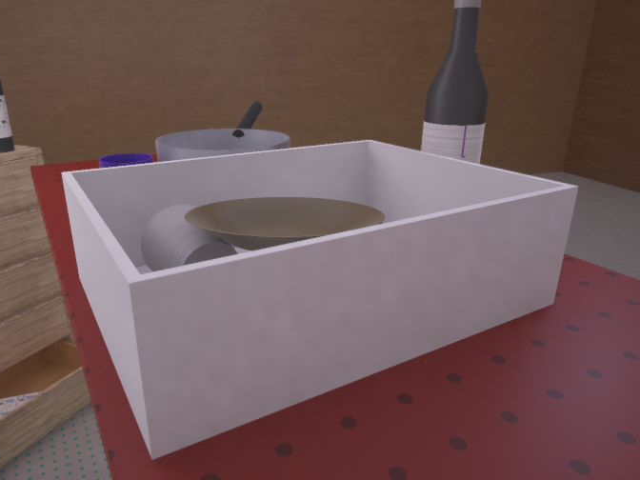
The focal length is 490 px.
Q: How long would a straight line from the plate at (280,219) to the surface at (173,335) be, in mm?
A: That's roughly 228 mm.
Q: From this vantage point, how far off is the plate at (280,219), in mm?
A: Roughly 486 mm from the viewpoint.
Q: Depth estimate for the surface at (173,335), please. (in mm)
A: The surface at (173,335) sits about 275 mm away.
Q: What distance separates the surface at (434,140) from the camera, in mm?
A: Around 632 mm.
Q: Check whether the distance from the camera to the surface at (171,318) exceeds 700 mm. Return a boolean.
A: False
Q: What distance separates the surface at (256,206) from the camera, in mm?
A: The camera is 496 mm from the surface at (256,206).
